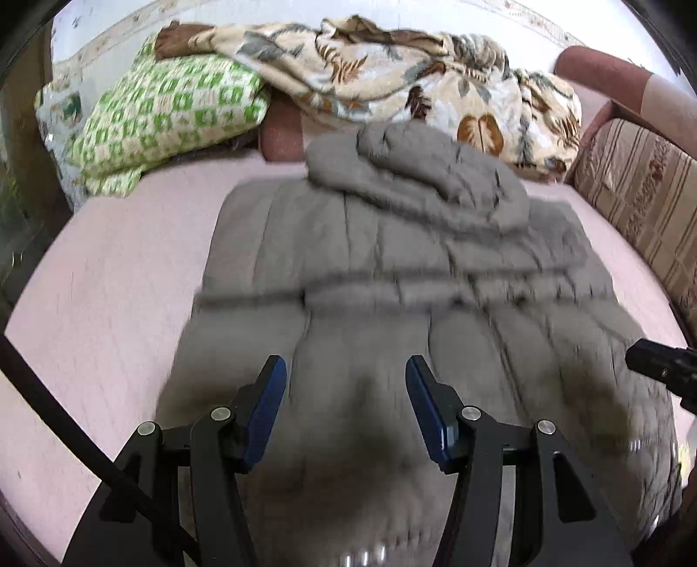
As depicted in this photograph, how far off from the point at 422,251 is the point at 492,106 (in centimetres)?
51.1

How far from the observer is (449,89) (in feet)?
1.393

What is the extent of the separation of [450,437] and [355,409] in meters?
0.092

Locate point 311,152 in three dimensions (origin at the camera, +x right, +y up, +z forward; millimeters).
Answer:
(-42, 162, 283)

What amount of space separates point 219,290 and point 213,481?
168 millimetres

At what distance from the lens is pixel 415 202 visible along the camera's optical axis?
22.6 cm

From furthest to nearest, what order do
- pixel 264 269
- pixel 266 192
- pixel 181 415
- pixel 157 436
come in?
1. pixel 266 192
2. pixel 264 269
3. pixel 181 415
4. pixel 157 436

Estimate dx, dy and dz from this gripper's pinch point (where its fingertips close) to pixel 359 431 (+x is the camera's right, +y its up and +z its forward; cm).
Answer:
(0.8, -4.8, 1.3)

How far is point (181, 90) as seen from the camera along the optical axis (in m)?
0.310

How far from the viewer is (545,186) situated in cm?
51.6

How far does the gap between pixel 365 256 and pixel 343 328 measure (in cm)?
5.5

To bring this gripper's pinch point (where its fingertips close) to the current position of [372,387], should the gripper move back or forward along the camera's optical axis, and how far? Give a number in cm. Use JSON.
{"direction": "forward", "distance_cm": 3.1}

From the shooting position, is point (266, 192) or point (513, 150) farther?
point (513, 150)

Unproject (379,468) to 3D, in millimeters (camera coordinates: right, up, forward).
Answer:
(18, -100, 128)

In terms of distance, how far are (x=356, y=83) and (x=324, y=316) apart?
18.65 inches

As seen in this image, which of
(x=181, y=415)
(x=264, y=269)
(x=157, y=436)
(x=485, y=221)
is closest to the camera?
(x=157, y=436)

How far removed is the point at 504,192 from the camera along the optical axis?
0.253 metres

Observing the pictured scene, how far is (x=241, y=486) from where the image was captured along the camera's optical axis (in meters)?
0.115

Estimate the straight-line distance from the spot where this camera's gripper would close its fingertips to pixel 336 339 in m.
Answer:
0.055

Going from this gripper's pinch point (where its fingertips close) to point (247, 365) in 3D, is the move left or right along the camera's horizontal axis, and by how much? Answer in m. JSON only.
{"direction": "left", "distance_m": 0.067}

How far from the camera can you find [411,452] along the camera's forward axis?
0.438 feet

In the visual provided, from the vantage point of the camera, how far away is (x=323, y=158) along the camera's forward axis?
26.9 centimetres

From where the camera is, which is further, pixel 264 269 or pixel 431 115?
pixel 431 115

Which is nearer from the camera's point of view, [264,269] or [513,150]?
[264,269]

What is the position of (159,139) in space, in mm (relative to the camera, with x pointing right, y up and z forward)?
(-363, 293, 362)

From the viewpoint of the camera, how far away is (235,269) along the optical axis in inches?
7.78

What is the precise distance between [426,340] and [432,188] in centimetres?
15.1
